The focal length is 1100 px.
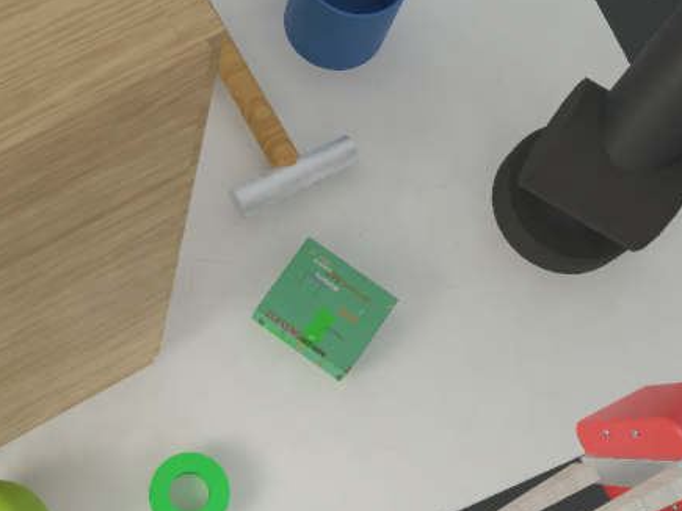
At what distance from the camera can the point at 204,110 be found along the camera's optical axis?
41.9 cm

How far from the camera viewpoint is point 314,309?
0.88 metres

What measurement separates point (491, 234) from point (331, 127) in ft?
0.54

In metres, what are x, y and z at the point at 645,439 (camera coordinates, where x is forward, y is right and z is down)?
(0.599, 0.159, 0.097)

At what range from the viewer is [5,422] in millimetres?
748

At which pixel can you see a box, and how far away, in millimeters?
(325, 309), 883 millimeters

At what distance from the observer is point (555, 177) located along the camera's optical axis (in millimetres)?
858

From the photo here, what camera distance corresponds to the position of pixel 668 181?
0.84 metres

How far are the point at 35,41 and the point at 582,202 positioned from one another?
1.936ft

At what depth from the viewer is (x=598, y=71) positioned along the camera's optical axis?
1027mm

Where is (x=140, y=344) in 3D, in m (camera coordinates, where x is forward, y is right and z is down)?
(0.765, -0.141, 0.062)

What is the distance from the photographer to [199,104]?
40.0 centimetres

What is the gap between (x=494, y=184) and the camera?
3.168 ft
